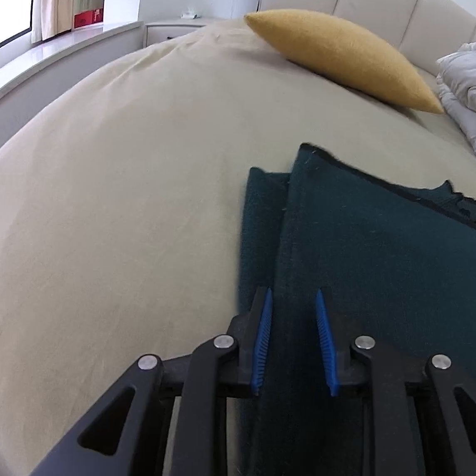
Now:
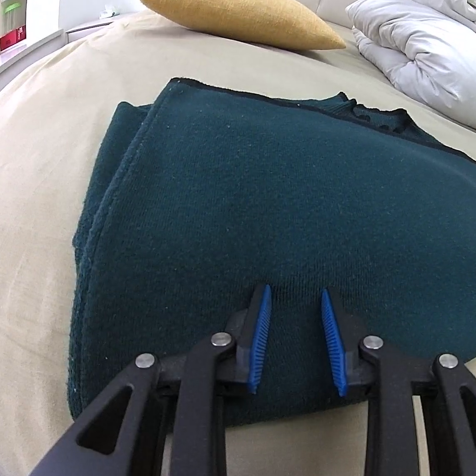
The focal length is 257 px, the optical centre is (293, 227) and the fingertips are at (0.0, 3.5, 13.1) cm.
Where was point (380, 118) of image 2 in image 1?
[475, 210]
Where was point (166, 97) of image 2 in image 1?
[305, 173]
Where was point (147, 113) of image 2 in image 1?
[289, 188]
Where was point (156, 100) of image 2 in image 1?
[293, 171]
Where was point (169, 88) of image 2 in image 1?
[305, 159]
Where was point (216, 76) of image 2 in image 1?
[332, 136]
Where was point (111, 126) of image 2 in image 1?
[249, 194]
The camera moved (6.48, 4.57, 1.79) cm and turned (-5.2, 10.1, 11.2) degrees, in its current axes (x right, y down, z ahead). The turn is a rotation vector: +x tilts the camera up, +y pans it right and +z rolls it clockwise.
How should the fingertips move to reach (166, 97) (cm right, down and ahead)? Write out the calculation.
In image 1: (305, 173)
Lens distortion: too large to triangulate
Estimated depth ≈ 17.5 cm
Right of the camera ≈ -10.6 cm
Down from the camera ≈ -10.8 cm
Offset = (right, down, depth) - fingertips = (-10.6, -10.8, 17.5) - (0.0, 3.5, 13.1) = (-10.6, -14.3, 4.4) cm
Between the fingers? no
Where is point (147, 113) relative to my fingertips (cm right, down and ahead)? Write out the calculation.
In image 1: (289, 188)
Lens distortion: too large to triangulate
Estimated depth ≈ 15.9 cm
Right of the camera ≈ -11.1 cm
Down from the camera ≈ -8.7 cm
Offset = (right, down, depth) - fingertips = (-11.1, -8.7, 15.9) - (0.0, 3.5, 13.1) = (-11.1, -12.2, 2.8) cm
Between the fingers? no
